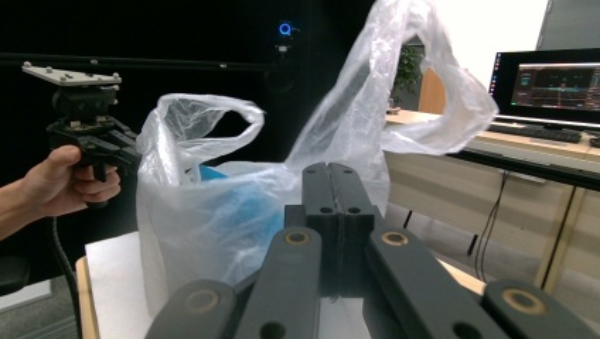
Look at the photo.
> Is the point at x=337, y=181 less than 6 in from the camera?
yep
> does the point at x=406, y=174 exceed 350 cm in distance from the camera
nope
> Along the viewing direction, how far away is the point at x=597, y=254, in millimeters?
1220 mm
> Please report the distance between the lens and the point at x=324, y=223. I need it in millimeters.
81 mm
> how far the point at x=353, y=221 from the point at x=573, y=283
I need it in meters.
1.832 m
